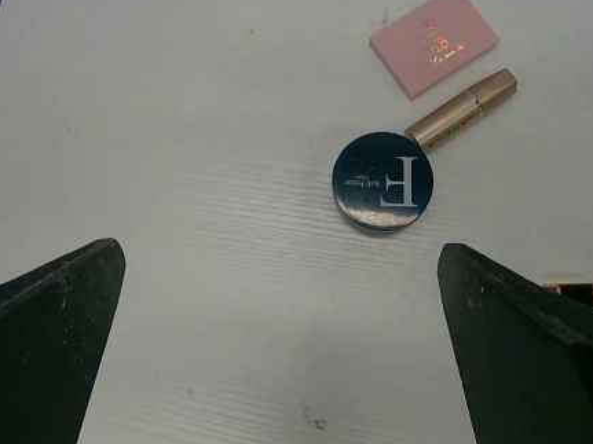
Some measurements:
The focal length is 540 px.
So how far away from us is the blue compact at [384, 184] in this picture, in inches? about 13.1 inches
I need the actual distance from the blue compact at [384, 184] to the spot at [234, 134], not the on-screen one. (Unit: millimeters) about 110 millimeters
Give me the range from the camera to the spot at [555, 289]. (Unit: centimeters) about 33.0 centimeters
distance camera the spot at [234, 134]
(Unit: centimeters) about 36.9 centimeters
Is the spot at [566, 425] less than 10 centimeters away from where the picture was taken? yes
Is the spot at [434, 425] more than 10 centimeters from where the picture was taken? yes
